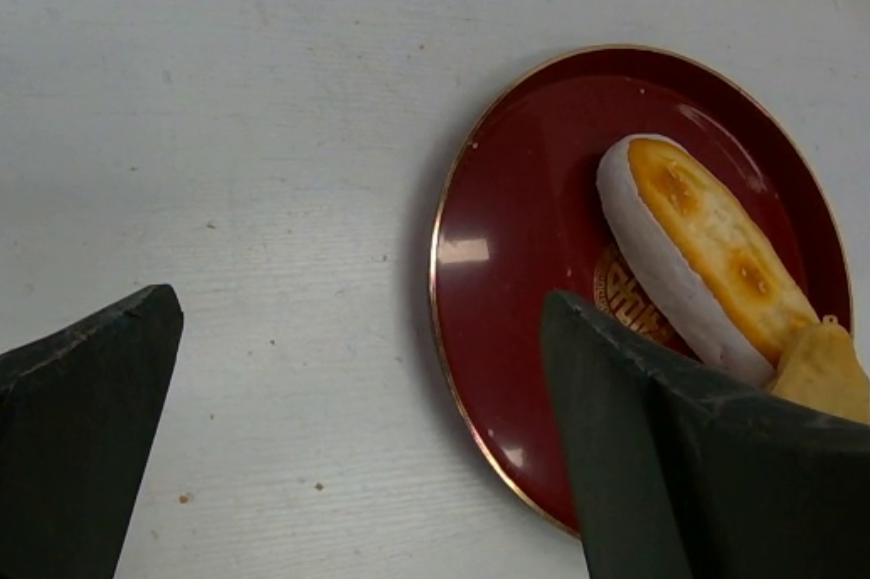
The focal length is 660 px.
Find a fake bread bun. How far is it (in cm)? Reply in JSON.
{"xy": [700, 258], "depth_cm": 37.2}
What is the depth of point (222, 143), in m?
0.348
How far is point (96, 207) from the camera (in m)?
0.323
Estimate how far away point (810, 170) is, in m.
0.439
